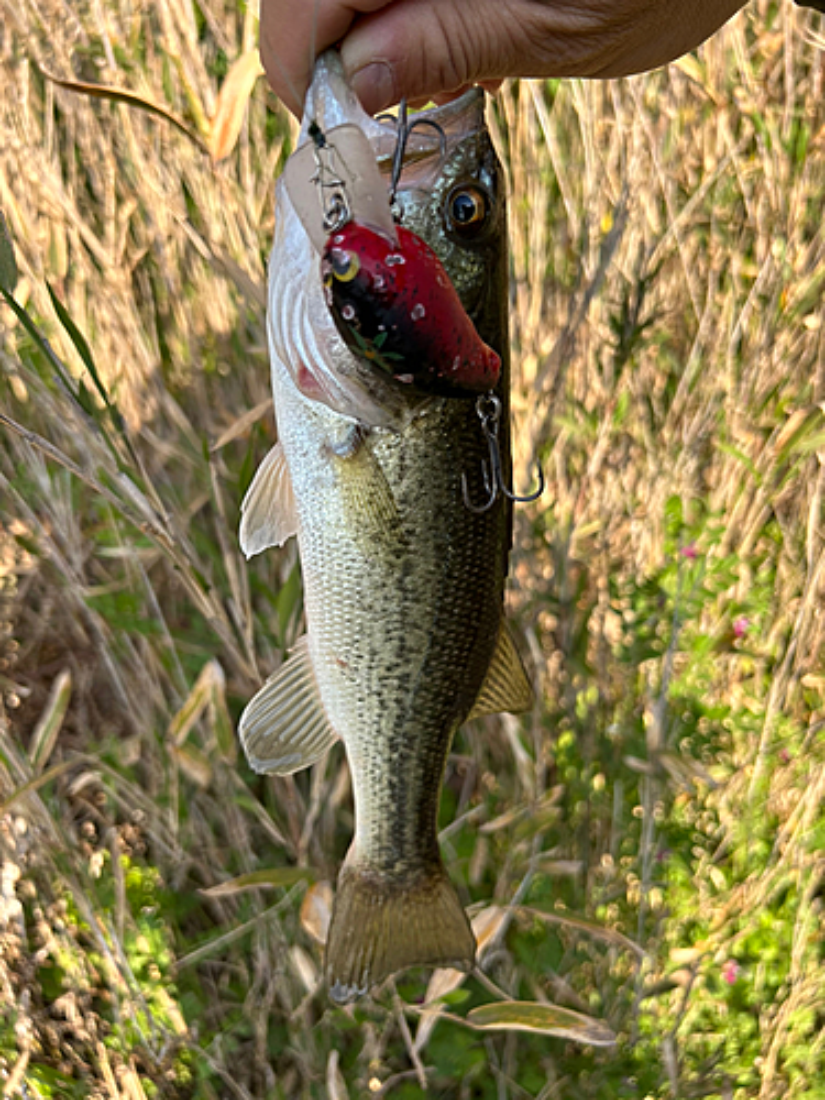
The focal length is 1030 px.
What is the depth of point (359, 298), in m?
0.258
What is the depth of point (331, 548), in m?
0.365
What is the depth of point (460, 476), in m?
0.349
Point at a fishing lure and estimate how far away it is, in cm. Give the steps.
Pixel: (386, 269)
Opposite edges: (311, 126), (454, 394)
Apparent span = √((454 − 311)² + (394 − 126)²) = 304 px
Actual span ≈ 7.8 cm
Distance from the camera = focal length × actual span ÷ apparent span = 1030 × 7.8 ÷ 304 = 26.4 cm
